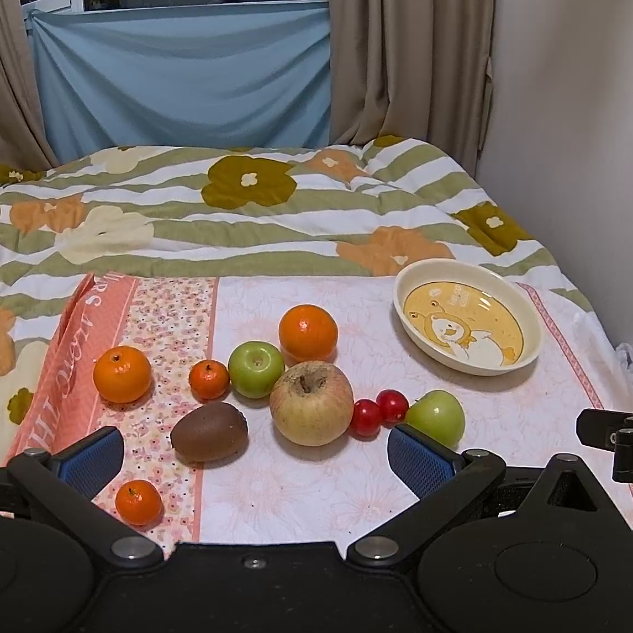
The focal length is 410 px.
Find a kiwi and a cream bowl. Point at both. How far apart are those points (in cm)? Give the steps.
Kiwi: pixel (211, 431), depth ≈ 33.7 cm
Cream bowl: pixel (416, 274), depth ≈ 50.7 cm
Difference across the image ≈ 29.5 cm
Depth difference = 50.7 - 33.7 = 17.0 cm
Total distance = sqrt(difference across the image^2 + depth difference^2) = sqrt(29.5^2 + 17.0^2) = 34.0 cm
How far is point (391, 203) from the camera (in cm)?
100.2
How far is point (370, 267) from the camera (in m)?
0.860
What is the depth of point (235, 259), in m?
0.888
